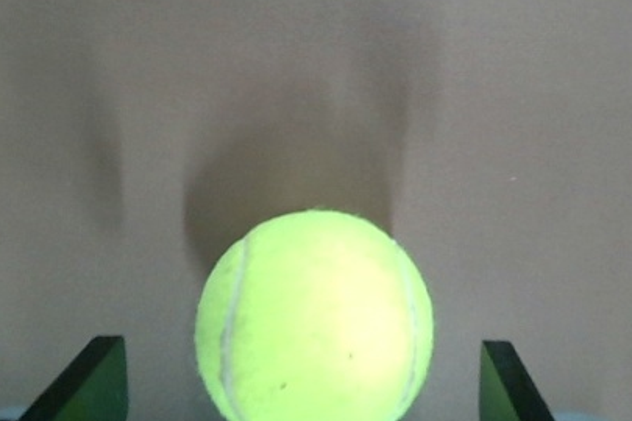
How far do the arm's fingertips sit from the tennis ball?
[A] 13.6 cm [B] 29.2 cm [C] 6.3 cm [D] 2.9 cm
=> D
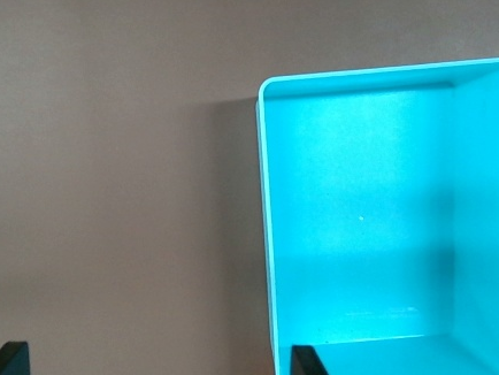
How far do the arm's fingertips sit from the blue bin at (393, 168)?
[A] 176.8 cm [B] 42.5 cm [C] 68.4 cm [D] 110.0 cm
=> B
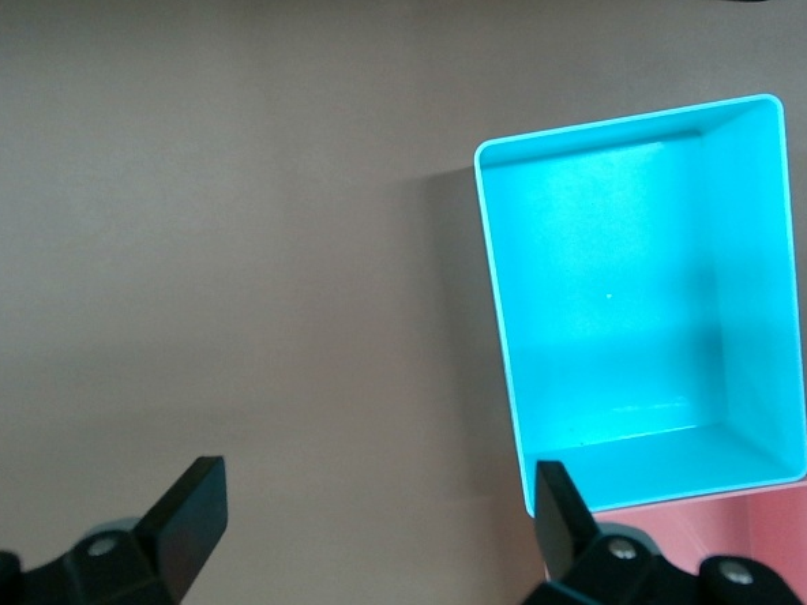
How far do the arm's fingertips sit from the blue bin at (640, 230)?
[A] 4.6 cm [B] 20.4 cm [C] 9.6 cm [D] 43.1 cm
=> D
